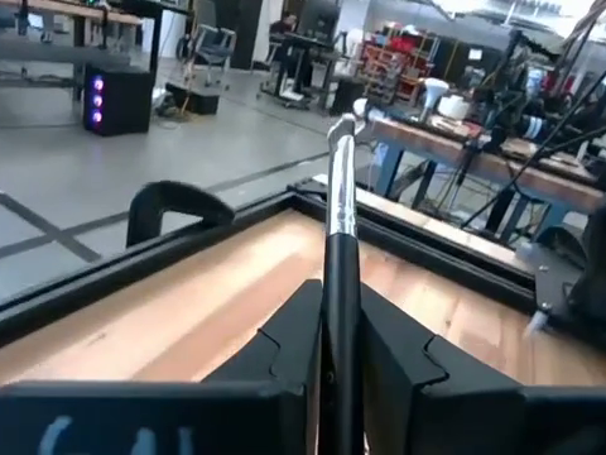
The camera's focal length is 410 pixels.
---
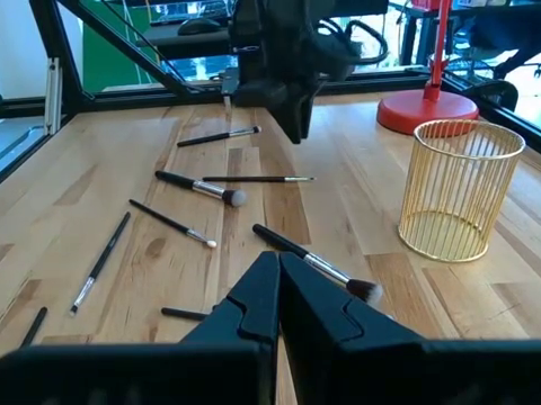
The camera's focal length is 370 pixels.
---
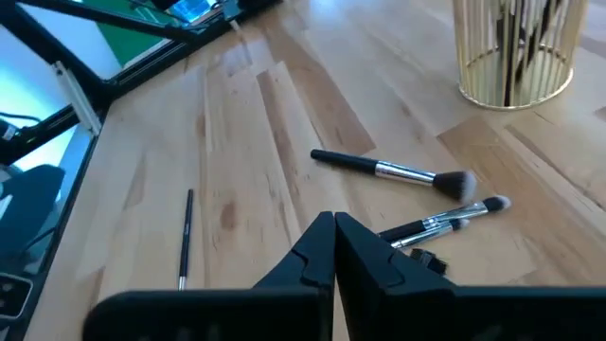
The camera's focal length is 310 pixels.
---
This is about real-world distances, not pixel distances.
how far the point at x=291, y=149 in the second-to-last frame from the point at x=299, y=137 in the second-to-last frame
I get 0.2 ft.
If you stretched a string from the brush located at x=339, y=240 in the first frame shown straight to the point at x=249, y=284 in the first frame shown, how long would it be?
Somewhere around 0.9 ft.
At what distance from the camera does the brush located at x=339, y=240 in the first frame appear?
Estimated at 0.3 ft.
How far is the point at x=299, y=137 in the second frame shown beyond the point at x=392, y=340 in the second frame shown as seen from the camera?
by 1.4 ft
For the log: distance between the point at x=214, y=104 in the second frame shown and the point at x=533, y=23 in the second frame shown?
Just about 10.1 ft.
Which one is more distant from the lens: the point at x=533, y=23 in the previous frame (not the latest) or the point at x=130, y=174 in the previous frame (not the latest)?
Looks like the point at x=533, y=23 in the previous frame (not the latest).
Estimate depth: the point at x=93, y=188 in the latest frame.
Maybe 1.4 ft.
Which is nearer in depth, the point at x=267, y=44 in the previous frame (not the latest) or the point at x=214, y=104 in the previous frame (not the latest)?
The point at x=267, y=44 in the previous frame (not the latest).
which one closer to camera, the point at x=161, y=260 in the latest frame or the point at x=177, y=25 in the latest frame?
the point at x=161, y=260 in the latest frame
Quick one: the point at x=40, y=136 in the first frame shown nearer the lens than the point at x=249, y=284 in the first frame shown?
no
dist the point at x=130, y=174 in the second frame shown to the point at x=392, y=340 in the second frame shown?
Looks like 1.6 ft.
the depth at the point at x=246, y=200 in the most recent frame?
It's roughly 1.0 ft from the lens.
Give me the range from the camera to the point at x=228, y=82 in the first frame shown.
About 17.3 ft.
